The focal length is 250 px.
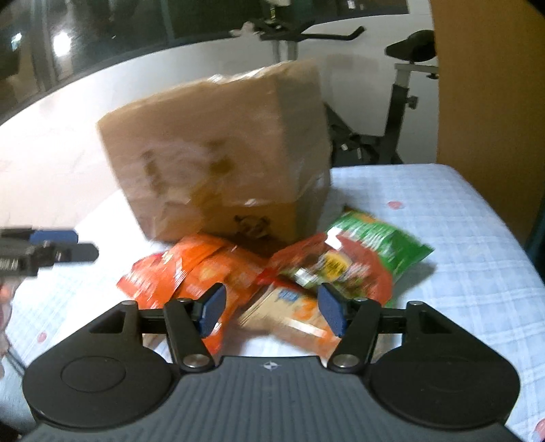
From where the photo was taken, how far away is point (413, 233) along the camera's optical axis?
0.302 m

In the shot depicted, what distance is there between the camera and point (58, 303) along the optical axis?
1.001 ft

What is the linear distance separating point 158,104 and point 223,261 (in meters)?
0.183

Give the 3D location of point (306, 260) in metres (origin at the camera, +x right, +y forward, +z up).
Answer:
(0.035, 0.232, -0.034)

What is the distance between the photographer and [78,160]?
0.938 meters

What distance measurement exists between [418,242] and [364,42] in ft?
4.015

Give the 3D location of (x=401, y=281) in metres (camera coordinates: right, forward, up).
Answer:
(0.143, 0.244, -0.061)

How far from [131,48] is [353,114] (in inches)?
51.40

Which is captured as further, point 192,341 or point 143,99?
point 143,99

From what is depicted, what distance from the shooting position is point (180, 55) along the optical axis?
1.080 metres

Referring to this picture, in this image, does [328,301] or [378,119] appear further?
[378,119]

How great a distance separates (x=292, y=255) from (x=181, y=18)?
1596 mm

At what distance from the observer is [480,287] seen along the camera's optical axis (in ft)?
0.661

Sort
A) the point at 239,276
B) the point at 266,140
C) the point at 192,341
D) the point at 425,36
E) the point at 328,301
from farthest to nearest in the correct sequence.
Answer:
the point at 425,36, the point at 239,276, the point at 266,140, the point at 328,301, the point at 192,341

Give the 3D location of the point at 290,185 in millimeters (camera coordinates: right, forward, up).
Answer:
(20, 243, 37)

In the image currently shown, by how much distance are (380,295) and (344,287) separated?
0.105 ft

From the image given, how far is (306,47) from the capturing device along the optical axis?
4.040 ft

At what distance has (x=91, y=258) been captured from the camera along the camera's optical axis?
174mm

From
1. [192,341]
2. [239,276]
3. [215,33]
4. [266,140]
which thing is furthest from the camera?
[215,33]

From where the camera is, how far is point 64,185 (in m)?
0.923

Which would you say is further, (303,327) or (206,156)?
(206,156)

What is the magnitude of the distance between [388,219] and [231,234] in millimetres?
220

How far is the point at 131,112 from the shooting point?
0.836 feet
